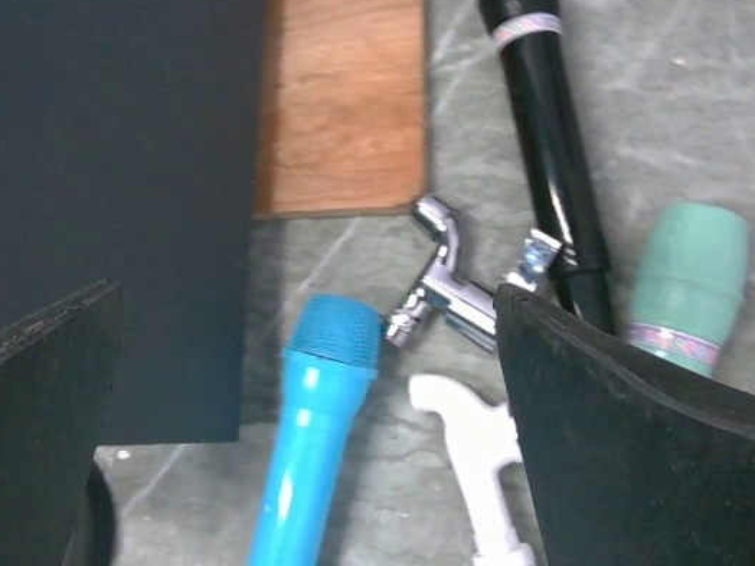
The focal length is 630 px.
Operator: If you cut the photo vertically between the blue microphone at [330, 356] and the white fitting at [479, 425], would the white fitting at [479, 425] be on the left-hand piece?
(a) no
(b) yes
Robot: (a)
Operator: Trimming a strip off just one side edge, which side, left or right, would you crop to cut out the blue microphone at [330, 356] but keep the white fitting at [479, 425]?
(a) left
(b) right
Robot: (a)
